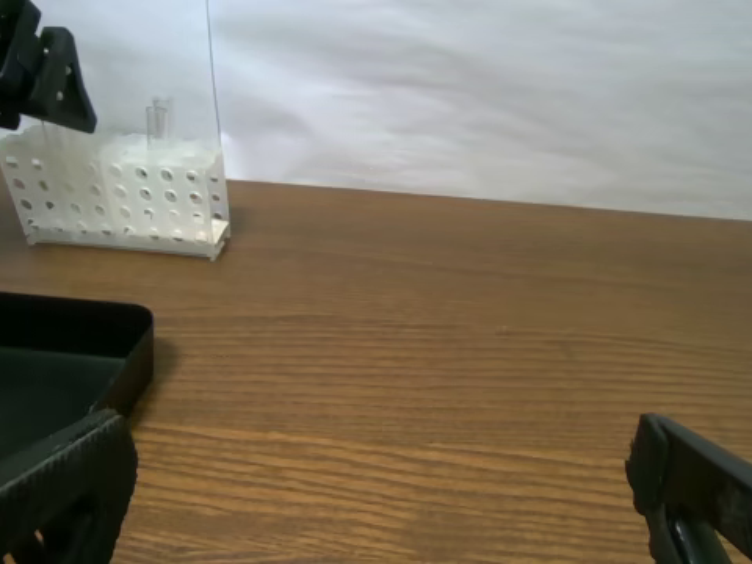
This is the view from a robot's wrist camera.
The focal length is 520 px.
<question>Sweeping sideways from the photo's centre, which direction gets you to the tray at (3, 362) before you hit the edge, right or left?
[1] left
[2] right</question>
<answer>1</answer>
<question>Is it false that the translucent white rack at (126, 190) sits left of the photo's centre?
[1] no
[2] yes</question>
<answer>1</answer>
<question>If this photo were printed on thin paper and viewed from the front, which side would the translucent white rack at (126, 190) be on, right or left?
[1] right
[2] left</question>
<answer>2</answer>
